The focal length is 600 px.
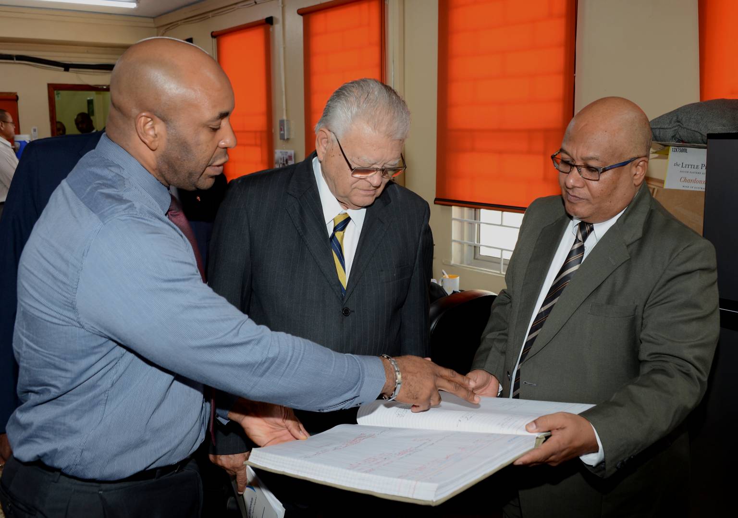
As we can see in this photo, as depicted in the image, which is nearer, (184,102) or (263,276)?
(184,102)

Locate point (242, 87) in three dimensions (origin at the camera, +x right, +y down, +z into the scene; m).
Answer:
(-1.72, -2.34, 8.15)

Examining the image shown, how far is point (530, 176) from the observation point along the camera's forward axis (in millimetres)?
4883

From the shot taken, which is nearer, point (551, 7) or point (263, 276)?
point (263, 276)

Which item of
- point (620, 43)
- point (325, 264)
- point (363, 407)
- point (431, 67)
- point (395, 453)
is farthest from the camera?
point (431, 67)

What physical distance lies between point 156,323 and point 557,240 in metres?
1.31

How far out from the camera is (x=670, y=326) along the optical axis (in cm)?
158

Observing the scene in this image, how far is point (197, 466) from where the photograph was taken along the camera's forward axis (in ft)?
4.85

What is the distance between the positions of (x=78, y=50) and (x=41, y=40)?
816 millimetres

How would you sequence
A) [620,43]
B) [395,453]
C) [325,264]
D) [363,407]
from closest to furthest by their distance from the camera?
[395,453]
[363,407]
[325,264]
[620,43]

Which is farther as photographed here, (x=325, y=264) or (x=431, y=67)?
(x=431, y=67)

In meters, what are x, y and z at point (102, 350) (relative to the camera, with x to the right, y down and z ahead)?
(-0.53, 0.18, 1.19)

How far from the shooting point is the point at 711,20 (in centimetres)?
351

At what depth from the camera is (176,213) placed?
4.99ft

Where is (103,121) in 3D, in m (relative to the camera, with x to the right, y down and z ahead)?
(-4.83, -2.50, 10.88)

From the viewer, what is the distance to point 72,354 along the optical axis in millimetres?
1172

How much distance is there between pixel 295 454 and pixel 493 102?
4450 millimetres

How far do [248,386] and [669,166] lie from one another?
213 centimetres

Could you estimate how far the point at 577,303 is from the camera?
1704 mm

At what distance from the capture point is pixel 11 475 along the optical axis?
1.32 m

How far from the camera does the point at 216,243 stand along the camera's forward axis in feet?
6.05

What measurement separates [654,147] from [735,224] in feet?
2.46

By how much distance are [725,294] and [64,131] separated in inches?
428
